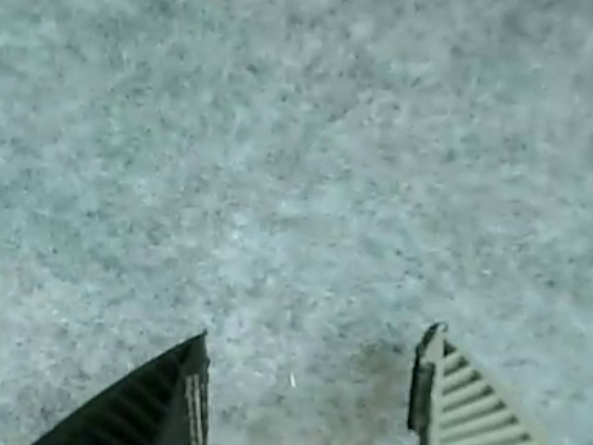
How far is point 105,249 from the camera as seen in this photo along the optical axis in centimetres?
12.3

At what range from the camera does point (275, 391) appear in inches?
5.28

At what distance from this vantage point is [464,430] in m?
0.099

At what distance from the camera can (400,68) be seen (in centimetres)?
12.1

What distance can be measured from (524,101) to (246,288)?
0.190ft

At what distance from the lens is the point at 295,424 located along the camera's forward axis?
0.136 m

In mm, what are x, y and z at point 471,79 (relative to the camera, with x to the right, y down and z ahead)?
(29, -24, 123)

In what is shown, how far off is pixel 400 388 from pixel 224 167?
0.181 feet

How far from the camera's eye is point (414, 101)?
0.403 ft

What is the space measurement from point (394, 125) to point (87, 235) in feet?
0.189

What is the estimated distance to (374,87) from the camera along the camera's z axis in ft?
0.398

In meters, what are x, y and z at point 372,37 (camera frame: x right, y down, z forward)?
(0.012, -0.031, 0.119)

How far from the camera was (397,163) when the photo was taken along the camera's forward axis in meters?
0.125

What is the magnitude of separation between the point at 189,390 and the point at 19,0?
70mm

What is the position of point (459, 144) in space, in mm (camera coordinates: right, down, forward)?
(28, -13, 126)

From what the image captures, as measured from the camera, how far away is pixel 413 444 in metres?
0.140

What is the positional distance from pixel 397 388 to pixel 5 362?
0.248ft

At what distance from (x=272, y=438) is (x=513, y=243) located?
59 mm
